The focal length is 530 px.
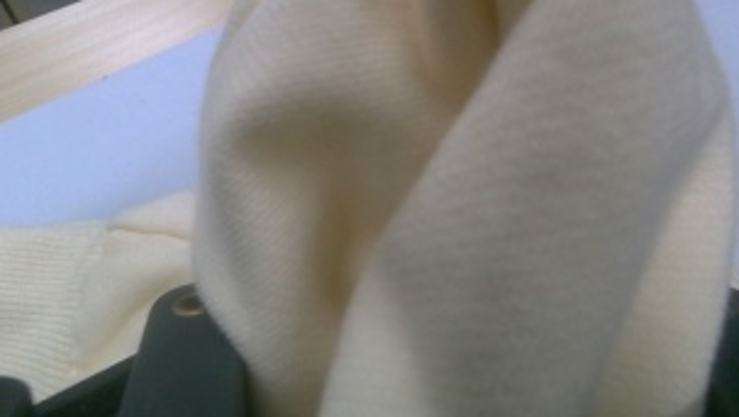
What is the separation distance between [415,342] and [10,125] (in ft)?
0.779

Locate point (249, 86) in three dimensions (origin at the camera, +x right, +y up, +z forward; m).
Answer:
(-0.015, 0.015, 0.065)

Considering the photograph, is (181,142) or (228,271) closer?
(228,271)

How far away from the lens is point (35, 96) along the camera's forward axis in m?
0.265

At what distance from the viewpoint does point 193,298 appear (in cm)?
8.2

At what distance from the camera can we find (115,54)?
0.286 metres

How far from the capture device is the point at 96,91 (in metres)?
0.240

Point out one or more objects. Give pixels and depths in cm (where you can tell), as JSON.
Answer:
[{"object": "cream knit garment", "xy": [467, 191], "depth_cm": 5.4}, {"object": "ribbed cuff", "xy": [28, 296]}]

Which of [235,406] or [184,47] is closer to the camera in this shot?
[235,406]

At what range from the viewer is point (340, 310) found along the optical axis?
0.070 meters

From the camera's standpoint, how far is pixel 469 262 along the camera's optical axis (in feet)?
0.179

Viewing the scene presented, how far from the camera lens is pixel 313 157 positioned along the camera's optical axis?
67 millimetres

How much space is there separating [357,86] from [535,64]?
0.071ft

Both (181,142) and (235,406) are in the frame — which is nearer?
(235,406)

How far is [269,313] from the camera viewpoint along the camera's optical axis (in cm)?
6.9

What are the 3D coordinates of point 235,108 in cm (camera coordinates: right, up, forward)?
(-1.7, 1.3, 6.6)
